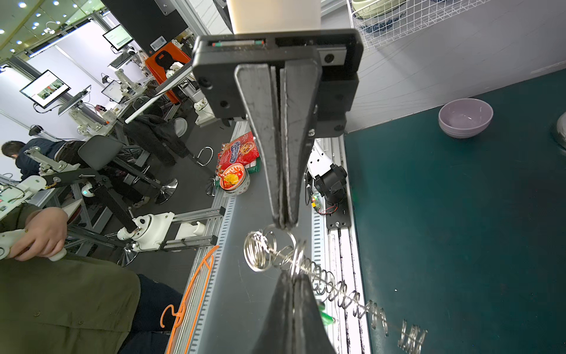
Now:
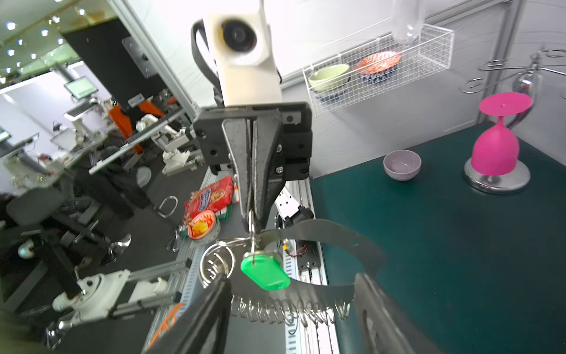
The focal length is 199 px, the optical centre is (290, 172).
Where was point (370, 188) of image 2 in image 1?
[418, 146]
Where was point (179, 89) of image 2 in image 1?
[198, 27]
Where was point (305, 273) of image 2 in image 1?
[334, 231]
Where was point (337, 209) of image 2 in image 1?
[374, 168]
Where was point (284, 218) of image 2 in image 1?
[314, 176]
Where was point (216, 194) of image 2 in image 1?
[246, 147]
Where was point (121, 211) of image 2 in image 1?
[165, 159]
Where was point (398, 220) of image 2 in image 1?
[449, 185]
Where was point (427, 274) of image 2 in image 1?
[479, 249]
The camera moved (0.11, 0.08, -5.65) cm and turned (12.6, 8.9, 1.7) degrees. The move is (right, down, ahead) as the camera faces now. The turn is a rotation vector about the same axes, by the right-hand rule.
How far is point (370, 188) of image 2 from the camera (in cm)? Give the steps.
Same point in image 1: (418, 146)
Lens distortion: small
Corrected for the turn = (418, 146) rotated by (-12.6, -8.9, -1.7) degrees = (377, 187)
Parallax in x = 377 - 370 = 7 px, too small to triangulate
Depth by eye ~ 74.9 cm
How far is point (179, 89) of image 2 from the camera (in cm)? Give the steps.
Same point in image 1: (198, 27)
Lens distortion: small, but non-square pixels can throw off triangulation
Depth by eye ~ 65.6 cm
